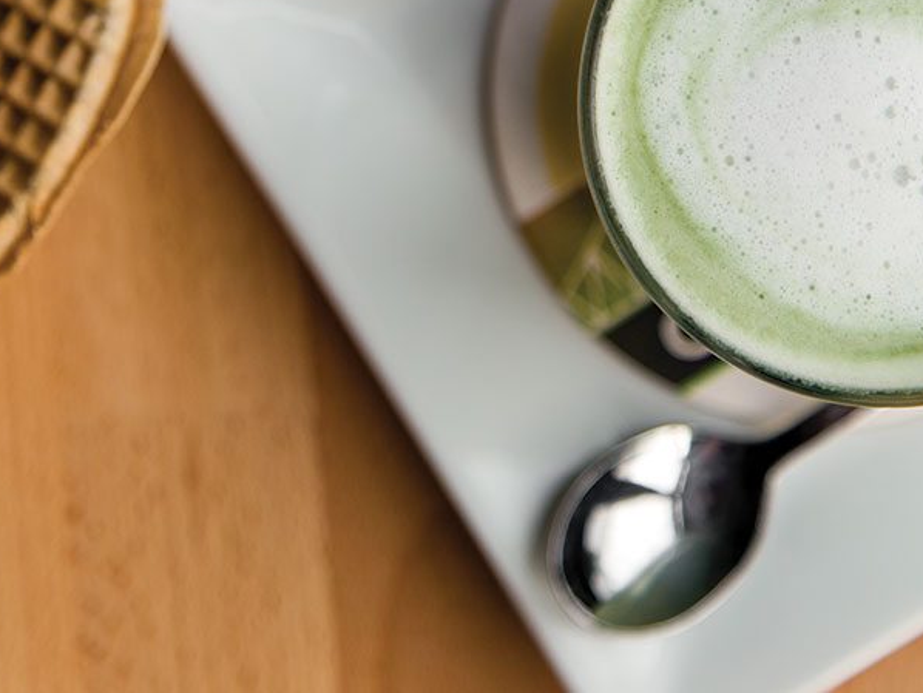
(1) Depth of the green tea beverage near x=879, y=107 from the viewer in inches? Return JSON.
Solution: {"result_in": 11.2}
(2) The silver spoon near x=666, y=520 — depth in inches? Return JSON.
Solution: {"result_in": 13.0}
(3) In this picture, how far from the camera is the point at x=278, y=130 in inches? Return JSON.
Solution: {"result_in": 12.8}
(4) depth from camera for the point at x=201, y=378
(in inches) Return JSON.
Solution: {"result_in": 13.5}
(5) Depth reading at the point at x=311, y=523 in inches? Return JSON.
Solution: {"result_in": 13.6}
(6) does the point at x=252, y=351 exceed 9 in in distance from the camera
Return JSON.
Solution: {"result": true}
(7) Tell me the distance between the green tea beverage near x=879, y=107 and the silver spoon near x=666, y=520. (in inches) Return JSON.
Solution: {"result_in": 3.2}
